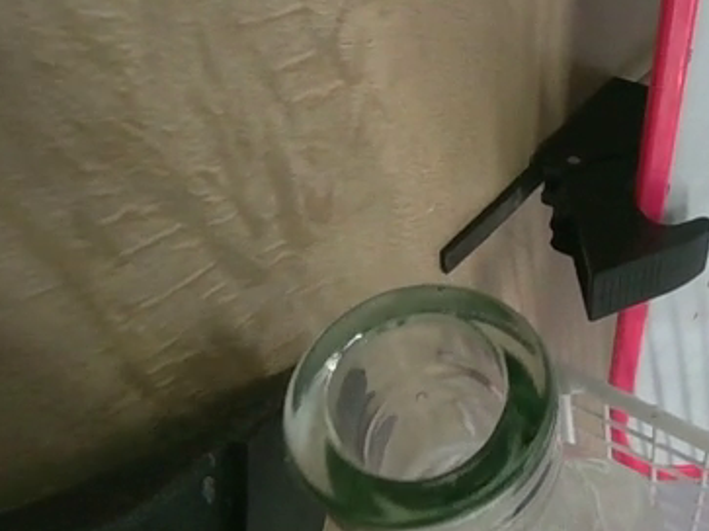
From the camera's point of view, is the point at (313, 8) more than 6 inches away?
no
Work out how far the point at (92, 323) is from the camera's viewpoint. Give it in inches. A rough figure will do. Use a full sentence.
The point at (92, 323) appears at a camera distance of 4 inches.
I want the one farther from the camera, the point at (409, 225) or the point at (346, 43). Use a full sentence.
Of the point at (409, 225) and the point at (346, 43), the one sitting further away is the point at (409, 225).
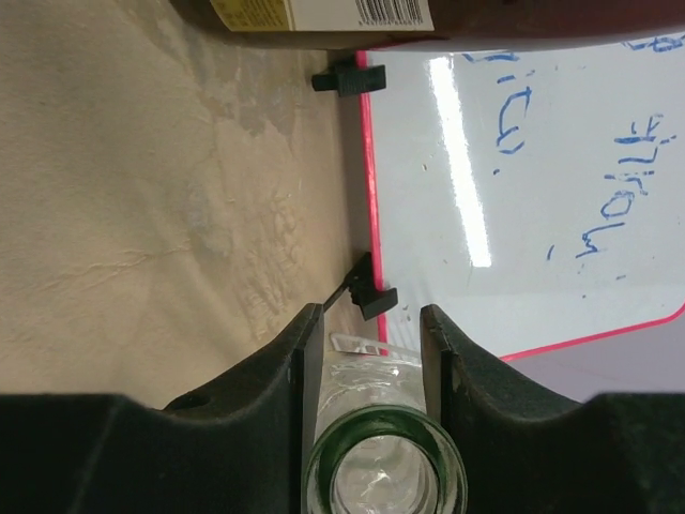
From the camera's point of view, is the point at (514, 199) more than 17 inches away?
no
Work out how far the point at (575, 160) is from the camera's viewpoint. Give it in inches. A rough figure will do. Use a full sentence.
The point at (575, 160) appears at a camera distance of 13 inches.
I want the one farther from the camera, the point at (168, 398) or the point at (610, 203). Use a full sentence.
Of the point at (168, 398) and the point at (610, 203), the one sitting further away is the point at (610, 203).
